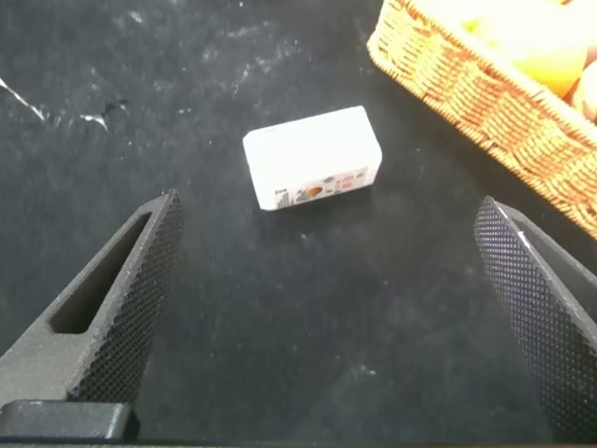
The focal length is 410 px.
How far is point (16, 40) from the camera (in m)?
0.319
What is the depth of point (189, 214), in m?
0.275
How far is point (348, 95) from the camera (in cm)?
31.5
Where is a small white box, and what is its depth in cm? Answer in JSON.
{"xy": [314, 156], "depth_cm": 25.2}
